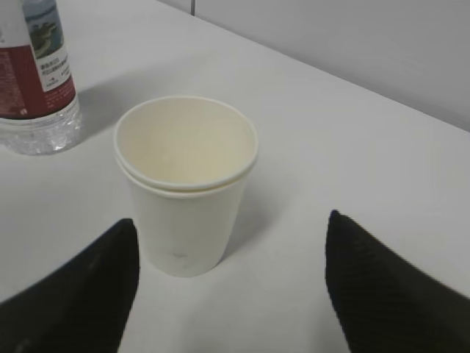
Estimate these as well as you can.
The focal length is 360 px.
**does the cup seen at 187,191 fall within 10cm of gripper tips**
yes

